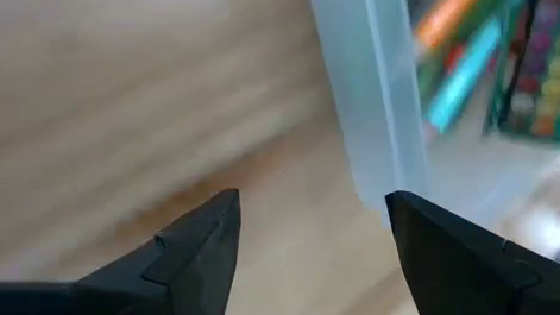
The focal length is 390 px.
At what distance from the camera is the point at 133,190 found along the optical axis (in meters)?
0.103

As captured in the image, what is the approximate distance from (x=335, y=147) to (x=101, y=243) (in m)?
0.081

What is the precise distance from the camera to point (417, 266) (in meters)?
0.090

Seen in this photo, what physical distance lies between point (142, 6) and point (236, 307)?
0.101m

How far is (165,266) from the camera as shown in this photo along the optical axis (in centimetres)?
6.3

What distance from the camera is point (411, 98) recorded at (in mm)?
138

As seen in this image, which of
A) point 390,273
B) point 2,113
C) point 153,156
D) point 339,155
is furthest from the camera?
point 390,273

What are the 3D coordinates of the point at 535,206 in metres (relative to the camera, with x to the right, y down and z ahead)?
(0.178, 0.034, 0.263)

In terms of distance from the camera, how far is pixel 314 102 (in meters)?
0.129

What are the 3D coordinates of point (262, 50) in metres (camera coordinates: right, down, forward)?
(-0.005, -0.031, 0.111)

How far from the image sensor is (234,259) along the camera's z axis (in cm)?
9.7

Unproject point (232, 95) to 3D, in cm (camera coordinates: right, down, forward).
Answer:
(-1.4, -1.8, 11.0)

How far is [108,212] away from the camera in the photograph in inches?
3.98

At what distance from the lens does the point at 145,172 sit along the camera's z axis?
0.339ft

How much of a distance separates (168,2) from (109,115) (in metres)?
0.031

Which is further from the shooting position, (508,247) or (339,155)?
(339,155)

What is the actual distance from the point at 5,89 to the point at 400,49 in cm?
11.0

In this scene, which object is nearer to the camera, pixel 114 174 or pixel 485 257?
pixel 485 257

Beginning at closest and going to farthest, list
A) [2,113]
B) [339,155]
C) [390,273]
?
[2,113] → [339,155] → [390,273]

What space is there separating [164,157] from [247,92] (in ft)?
0.099

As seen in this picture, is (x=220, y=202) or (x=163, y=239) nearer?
(x=163, y=239)

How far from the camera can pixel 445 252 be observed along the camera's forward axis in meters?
0.078

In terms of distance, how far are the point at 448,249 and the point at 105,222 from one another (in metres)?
0.083
